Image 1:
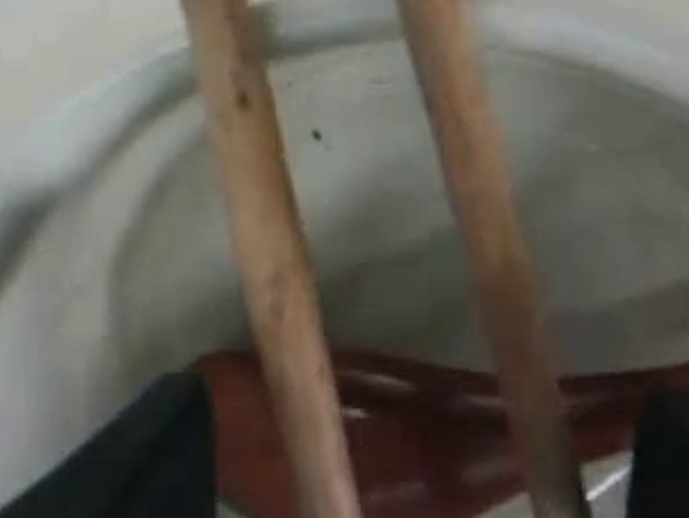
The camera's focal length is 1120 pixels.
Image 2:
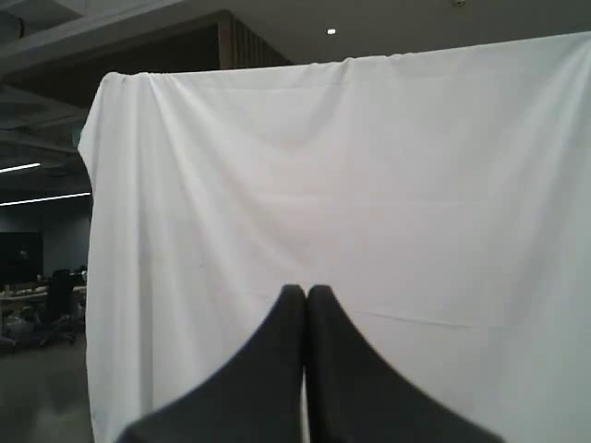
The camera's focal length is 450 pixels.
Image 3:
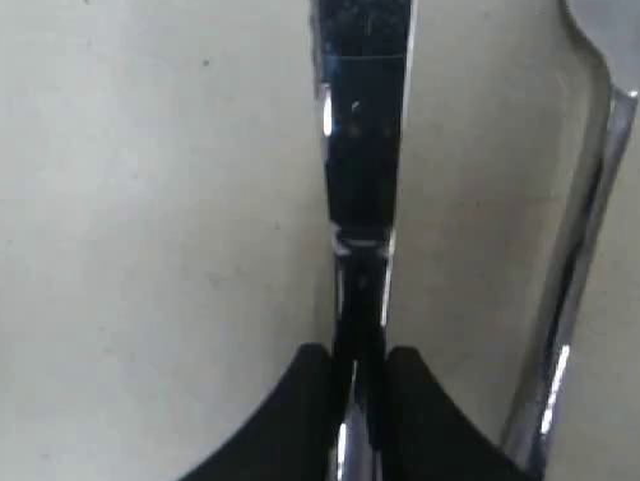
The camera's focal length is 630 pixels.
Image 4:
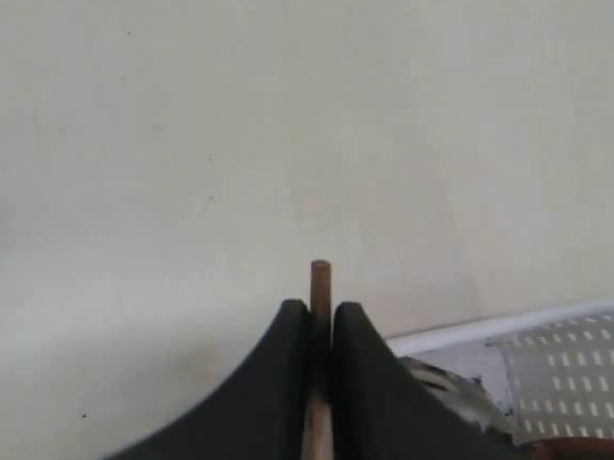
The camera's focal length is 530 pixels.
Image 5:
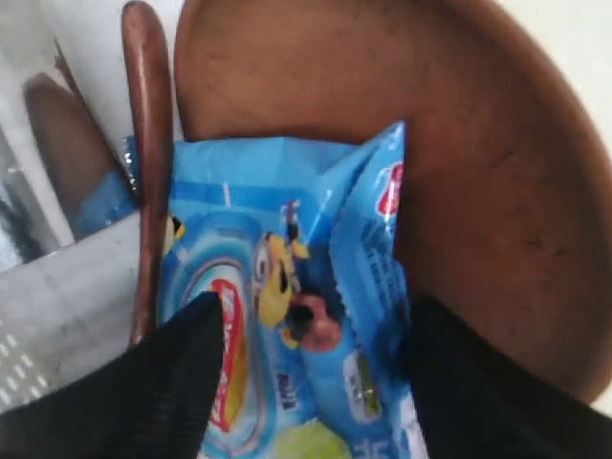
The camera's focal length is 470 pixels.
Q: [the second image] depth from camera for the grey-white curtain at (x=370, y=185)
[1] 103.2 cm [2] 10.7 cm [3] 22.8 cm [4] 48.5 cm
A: [1]
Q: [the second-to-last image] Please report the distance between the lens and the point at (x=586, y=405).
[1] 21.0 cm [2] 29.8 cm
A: [1]
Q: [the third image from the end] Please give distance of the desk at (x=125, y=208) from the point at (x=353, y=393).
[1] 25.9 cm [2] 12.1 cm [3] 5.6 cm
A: [3]
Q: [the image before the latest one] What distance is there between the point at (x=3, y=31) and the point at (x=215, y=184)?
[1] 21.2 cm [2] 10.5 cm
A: [2]
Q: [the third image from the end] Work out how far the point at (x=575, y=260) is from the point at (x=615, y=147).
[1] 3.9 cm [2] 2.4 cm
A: [2]
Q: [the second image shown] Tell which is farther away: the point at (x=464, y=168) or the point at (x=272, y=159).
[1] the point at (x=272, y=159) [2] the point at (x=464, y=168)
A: [1]
